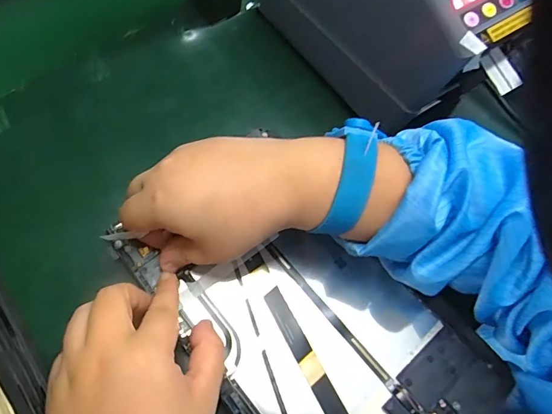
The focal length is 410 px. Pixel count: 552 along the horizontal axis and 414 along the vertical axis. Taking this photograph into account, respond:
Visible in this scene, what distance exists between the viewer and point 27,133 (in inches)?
12.66

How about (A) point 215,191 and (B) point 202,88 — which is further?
(B) point 202,88

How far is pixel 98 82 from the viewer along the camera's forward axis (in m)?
0.355

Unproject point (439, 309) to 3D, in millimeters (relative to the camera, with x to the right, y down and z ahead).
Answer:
(109, 68, 307)

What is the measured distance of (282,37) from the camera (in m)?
0.407

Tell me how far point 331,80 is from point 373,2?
0.298 ft

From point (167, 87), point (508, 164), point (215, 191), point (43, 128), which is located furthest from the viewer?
point (167, 87)

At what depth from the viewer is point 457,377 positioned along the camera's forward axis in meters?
0.285

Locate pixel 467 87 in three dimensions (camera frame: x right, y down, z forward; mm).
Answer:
(141, -92, 325)

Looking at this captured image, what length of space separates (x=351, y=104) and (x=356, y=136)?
0.451ft

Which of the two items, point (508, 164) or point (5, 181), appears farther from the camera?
point (5, 181)

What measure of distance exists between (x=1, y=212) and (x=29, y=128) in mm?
84

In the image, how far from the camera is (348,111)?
380 mm

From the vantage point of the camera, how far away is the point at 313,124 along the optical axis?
0.370 m

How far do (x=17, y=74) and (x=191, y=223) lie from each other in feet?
0.869

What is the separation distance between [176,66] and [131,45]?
0.052 metres

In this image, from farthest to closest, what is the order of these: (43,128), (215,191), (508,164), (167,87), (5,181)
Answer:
(167,87), (43,128), (5,181), (508,164), (215,191)

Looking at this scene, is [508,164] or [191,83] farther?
[191,83]

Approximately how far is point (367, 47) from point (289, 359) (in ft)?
0.780

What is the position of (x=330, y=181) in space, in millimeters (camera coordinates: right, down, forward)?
(29, -16, 236)

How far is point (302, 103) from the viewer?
0.378m

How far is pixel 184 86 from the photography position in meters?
0.370

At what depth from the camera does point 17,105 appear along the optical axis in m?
0.332
